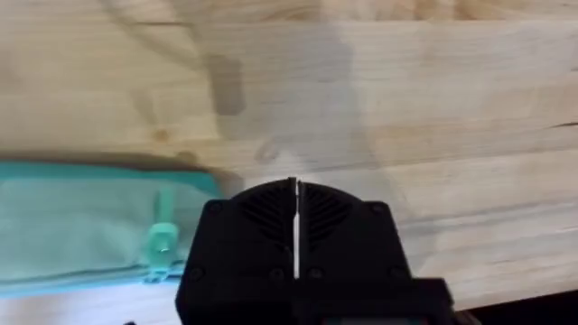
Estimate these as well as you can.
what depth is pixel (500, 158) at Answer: 35.5 cm from the camera.
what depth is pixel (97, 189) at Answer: 23.1 cm from the camera.
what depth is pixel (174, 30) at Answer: 22.4 cm from the camera.
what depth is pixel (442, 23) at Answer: 25.4 cm from the camera.
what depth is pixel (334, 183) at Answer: 33.1 cm from the camera.
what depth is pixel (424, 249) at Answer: 42.9 cm from the camera.
